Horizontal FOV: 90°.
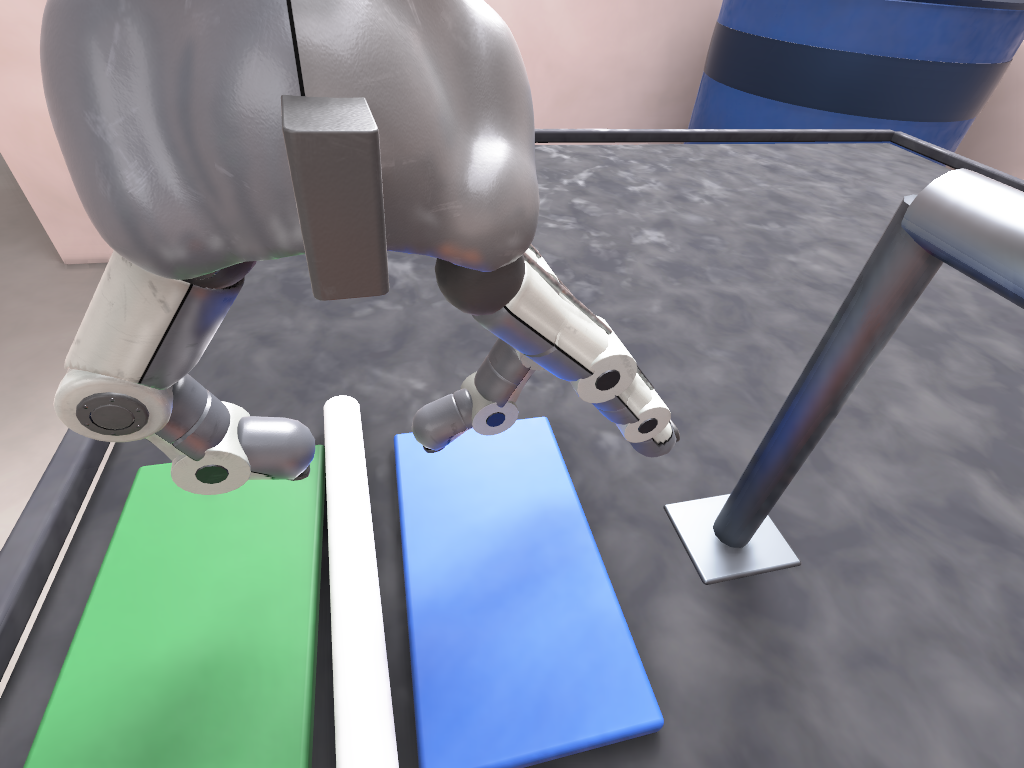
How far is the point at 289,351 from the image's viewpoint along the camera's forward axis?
38.2 cm

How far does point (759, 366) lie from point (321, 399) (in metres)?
0.333

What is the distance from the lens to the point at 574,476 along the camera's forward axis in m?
0.312

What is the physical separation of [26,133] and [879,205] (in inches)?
87.17

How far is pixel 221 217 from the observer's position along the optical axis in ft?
0.344

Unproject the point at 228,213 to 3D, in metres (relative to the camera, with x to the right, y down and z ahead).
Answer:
(-0.057, -0.034, 0.103)

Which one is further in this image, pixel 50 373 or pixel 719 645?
pixel 50 373

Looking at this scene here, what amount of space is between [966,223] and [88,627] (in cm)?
35.5

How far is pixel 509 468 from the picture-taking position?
300mm

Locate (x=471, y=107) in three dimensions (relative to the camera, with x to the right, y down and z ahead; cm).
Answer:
(-0.9, -6.5, 11.9)

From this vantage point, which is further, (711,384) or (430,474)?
(711,384)

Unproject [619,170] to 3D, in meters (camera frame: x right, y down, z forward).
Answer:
(0.154, -0.305, 0.727)

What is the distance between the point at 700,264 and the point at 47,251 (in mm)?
2366

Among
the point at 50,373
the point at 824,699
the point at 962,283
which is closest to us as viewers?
the point at 824,699

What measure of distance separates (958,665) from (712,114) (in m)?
1.538

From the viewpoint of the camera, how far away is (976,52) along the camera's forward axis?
1118 mm

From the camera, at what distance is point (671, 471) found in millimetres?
320

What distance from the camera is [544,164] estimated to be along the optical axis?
2.380 ft

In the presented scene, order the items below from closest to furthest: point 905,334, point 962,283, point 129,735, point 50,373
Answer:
point 129,735
point 905,334
point 962,283
point 50,373

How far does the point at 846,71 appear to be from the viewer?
1162 mm

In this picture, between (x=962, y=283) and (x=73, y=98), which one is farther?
(x=962, y=283)

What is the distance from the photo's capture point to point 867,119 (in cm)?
120.5

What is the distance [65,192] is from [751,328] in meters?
2.157
